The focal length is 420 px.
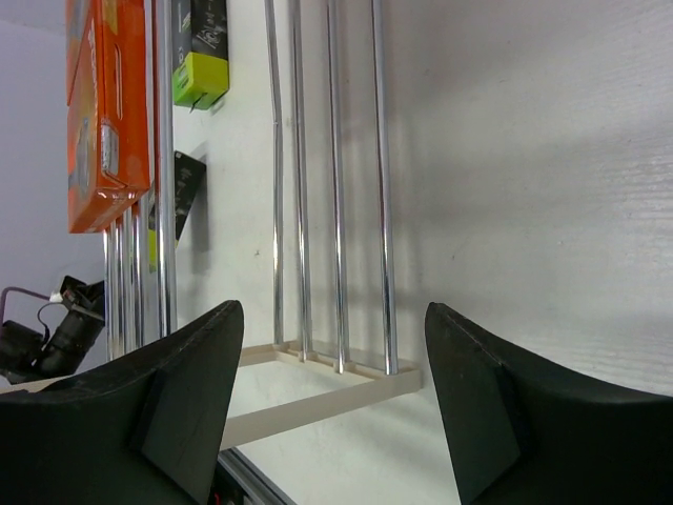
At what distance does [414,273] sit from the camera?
322 mm

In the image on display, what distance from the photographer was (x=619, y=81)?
210 mm

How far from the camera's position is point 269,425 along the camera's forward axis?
9.36 inches

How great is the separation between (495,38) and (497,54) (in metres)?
0.011

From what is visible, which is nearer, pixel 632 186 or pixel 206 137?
pixel 632 186

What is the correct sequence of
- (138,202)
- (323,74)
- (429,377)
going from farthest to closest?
(323,74) > (429,377) > (138,202)

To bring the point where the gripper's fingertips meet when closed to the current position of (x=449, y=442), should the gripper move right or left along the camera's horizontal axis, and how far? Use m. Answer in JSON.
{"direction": "right", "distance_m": 0.036}

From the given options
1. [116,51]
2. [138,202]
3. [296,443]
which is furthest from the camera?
[296,443]

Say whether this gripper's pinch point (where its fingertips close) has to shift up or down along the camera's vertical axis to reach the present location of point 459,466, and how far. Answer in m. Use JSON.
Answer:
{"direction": "down", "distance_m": 0.039}

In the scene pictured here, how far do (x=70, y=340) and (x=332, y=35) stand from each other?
0.569 m

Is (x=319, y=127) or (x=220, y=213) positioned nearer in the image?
(x=319, y=127)

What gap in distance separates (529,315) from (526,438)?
0.646ft

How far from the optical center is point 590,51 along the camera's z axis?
0.724 ft

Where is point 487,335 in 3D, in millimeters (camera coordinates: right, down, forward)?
(40, 22, 107)

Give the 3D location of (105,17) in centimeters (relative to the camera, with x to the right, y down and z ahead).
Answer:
(-10.7, -10.9, 19.2)

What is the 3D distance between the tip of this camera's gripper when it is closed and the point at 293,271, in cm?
31.7

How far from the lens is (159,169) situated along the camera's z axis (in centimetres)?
21.4

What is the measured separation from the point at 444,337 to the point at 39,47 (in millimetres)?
963

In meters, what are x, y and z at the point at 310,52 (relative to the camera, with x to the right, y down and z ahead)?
(-0.025, -0.209, 0.433)

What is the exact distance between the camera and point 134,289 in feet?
0.777

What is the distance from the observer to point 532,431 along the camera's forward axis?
0.069m

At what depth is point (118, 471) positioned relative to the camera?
6.6 cm

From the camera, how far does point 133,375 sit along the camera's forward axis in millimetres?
79

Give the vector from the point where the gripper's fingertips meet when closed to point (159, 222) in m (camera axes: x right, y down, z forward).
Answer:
(-0.089, -0.034, 0.066)

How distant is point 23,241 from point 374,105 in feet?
2.406

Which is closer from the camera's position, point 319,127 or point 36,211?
point 319,127

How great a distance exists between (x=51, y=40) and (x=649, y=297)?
998 mm
